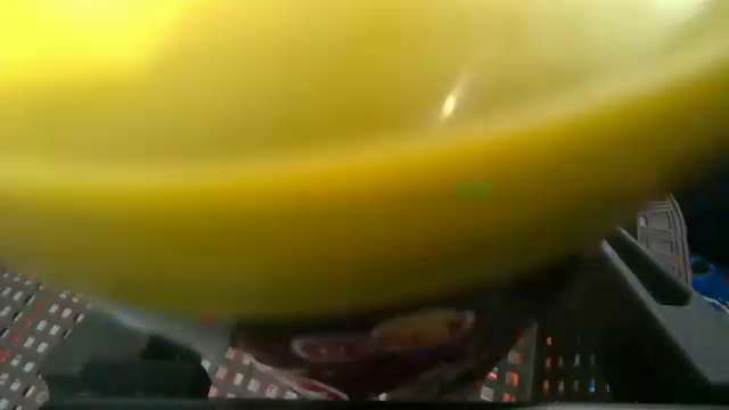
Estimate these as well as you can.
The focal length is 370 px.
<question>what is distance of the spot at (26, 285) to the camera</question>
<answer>The camera is 27.6 cm from the spot at (26, 285).</answer>
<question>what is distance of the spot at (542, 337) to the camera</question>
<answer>The camera is 20.8 cm from the spot at (542, 337).</answer>
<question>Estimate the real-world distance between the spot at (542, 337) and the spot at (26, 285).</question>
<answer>Roughly 36.1 cm in a straight line.</answer>
